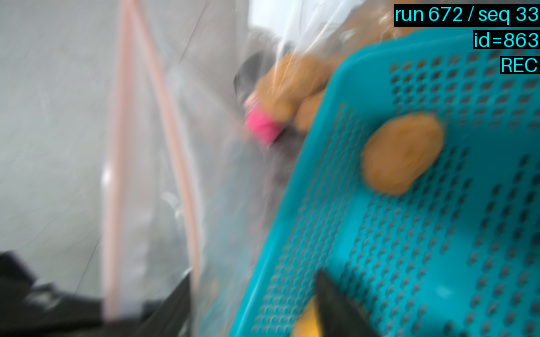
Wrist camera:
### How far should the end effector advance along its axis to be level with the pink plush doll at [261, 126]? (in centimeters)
Around 28.5 centimeters forward.

